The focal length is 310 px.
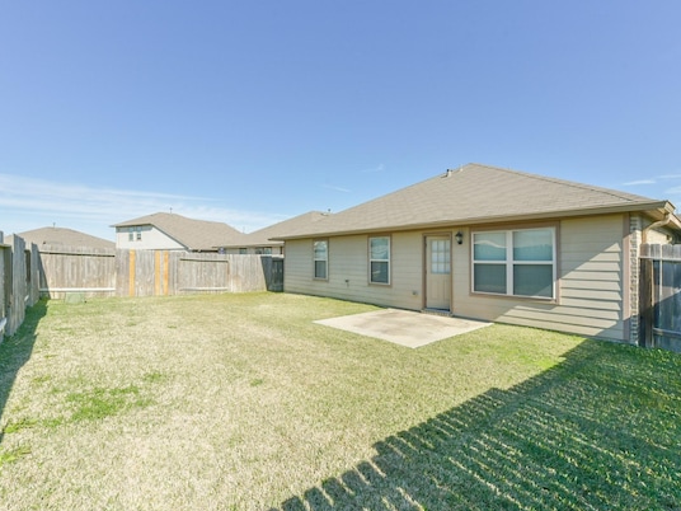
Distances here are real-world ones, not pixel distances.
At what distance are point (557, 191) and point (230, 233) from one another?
3130 centimetres

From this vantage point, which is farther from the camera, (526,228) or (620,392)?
(526,228)

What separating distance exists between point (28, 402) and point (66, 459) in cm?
155

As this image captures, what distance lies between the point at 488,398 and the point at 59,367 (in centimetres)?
561

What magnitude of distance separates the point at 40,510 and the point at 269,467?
1.32 m

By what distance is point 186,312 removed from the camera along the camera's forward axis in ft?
30.6

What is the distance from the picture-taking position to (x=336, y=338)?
6.11 metres

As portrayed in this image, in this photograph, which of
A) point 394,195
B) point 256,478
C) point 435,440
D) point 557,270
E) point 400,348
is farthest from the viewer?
point 394,195

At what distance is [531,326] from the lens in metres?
6.93

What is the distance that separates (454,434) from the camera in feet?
9.06

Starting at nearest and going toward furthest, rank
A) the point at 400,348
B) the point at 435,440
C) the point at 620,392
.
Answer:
the point at 435,440, the point at 620,392, the point at 400,348

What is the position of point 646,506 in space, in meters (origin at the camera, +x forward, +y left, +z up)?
(1.94, -1.90, -1.55)

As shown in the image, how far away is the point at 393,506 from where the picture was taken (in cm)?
194

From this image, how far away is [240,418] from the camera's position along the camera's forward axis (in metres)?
3.05

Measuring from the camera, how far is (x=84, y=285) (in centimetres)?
1208

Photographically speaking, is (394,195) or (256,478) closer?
(256,478)

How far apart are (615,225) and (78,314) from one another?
12.7m

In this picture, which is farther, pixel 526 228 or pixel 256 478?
pixel 526 228

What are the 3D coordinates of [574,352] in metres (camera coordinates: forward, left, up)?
(5.22, -3.93, -1.62)

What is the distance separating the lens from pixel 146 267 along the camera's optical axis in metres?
13.1

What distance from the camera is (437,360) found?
480 centimetres

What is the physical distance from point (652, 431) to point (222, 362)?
4.94m

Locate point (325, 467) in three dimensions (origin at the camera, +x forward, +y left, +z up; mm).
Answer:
(2314, 102, -1538)
